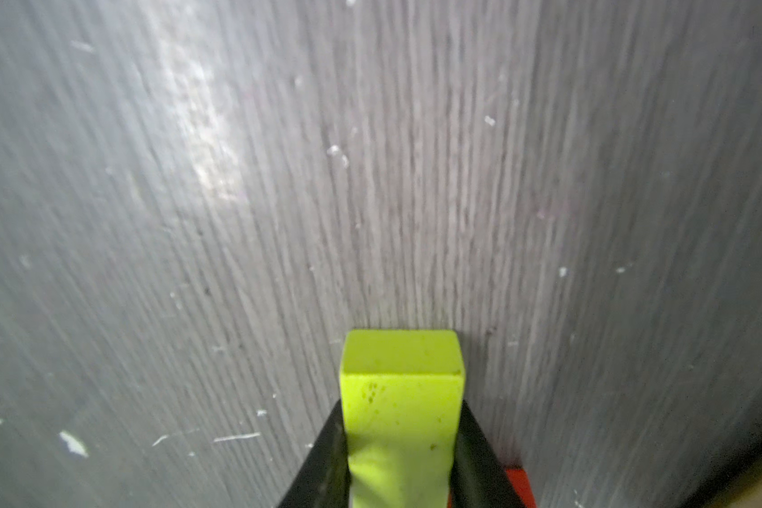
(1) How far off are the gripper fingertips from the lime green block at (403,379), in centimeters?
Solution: 3.5 cm in a straight line.
